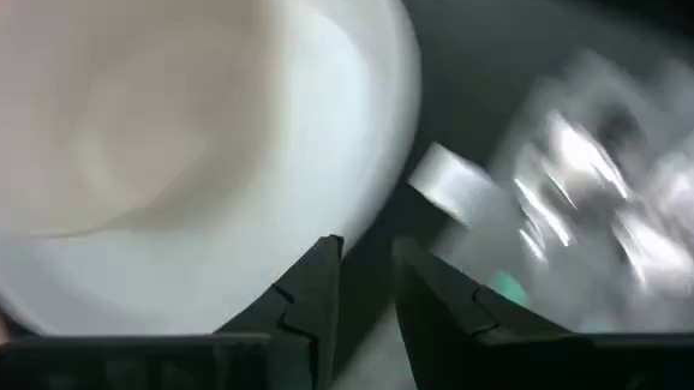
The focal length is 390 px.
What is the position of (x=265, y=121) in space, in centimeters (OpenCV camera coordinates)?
(-4.2, -3.8, 20.2)

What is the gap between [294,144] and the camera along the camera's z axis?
0.191 metres

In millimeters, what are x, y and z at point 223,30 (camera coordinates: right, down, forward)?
(-72, -97, 226)

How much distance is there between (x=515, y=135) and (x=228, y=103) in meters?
0.149

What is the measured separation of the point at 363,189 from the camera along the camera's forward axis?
183 millimetres

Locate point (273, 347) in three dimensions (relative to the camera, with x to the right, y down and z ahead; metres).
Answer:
(-0.007, 0.014, 0.035)

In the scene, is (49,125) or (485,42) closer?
(485,42)

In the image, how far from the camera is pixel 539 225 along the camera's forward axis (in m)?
0.164

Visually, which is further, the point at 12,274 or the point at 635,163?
the point at 12,274

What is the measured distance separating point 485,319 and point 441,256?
108 millimetres

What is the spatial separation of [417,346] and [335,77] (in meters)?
0.154

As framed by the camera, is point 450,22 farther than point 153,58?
No

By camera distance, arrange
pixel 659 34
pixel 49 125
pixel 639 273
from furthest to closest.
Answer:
pixel 49 125, pixel 659 34, pixel 639 273

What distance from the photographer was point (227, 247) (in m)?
0.183

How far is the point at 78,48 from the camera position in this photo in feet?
0.768

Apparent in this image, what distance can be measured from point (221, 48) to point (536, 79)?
0.558 ft

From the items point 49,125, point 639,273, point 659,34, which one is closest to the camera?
point 639,273

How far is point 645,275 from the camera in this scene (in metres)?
0.152

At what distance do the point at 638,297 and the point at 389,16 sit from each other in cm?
16.1

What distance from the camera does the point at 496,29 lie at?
0.654 feet

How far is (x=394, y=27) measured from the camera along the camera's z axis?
0.629 ft

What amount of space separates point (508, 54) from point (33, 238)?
265 mm

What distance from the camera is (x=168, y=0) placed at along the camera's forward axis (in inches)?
9.01
